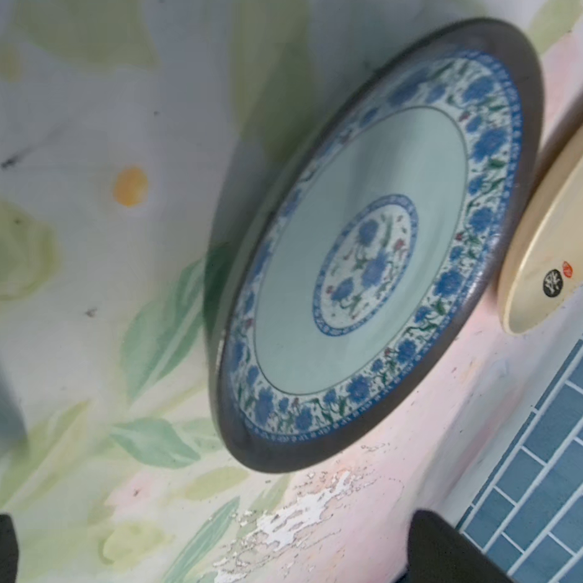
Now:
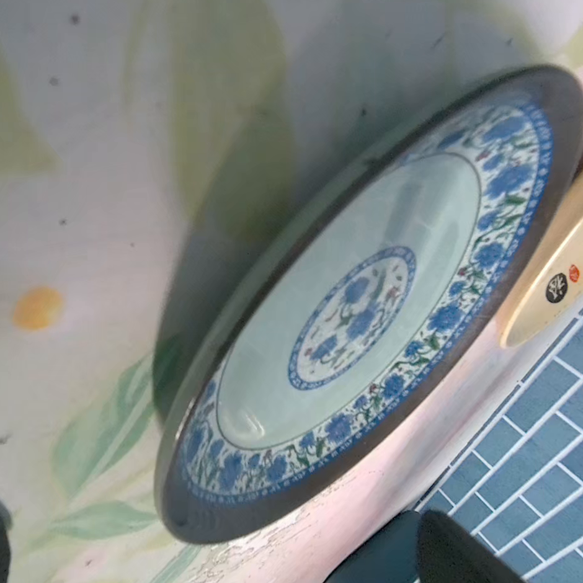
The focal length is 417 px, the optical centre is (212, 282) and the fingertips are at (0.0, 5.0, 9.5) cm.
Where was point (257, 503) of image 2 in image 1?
[287, 446]
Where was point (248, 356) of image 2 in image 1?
[278, 278]
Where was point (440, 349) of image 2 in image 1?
[446, 314]
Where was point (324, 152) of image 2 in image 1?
[337, 91]
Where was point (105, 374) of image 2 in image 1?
[169, 267]
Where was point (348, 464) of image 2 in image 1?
[368, 426]
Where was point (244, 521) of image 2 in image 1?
[278, 456]
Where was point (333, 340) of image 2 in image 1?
[350, 283]
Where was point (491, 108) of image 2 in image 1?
[464, 62]
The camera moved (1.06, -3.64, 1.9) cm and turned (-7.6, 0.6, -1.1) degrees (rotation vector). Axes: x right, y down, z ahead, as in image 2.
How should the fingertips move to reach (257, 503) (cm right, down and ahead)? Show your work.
In image 1: (287, 446)
Lens distortion: small
With the camera's turn undone = (287, 446) rotated by (7.6, -0.6, 1.1) degrees = (277, 386)
Shift in y = 386 - 503 = -117 px
Pixels from centre = 386 - 282 = 104 px
Depth = (focal length * move down - pixels from centre * move ahead) / shift = (417 * (-3.64) - 104 * 1.9) / (-117) = (-1517.88 - 197.6) / (-117) = -1715.48 / (-117) = 14.7 cm
Right of the camera ≈ 1.6 cm
Down from the camera ≈ 7.3 cm
From the fingertips = (right, down, depth) - fingertips = (1.6, 7.3, 14.7) - (0.0, 5.0, 9.5) = (1.6, 2.3, 5.2) cm
Would closing now pinch that exact spot? no
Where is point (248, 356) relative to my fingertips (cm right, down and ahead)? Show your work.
In image 1: (278, 278)
Lens distortion: small
With the camera's turn undone = (278, 278) rotated by (7.6, -0.6, 1.1) degrees = (275, 224)
Shift in y = 224 - 356 = -132 px
Pixels from centre = 224 - 282 = -58 px
Depth = (focal length * move down - pixels from centre * move ahead) / shift = (417 * (-3.64) - (-58) * 1.9) / (-132) = (-1517.88 - (-110.2)) / (-132) = -1407.68 / (-132) = 10.7 cm
Right of the camera = (x - centre x) * depth / focal length = (248 - 212) * 10.7 / 417 = 0.9 cm
Down from the camera = (y - centre y) * depth / focal length = (356 - 282) * 10.7 / 417 = 1.9 cm
From the fingertips = (right, down, depth) - fingertips = (0.9, 1.9, 10.7) - (0.0, 5.0, 9.5) = (0.9, -3.1, 1.2) cm
Would closing now pinch that exact spot? no
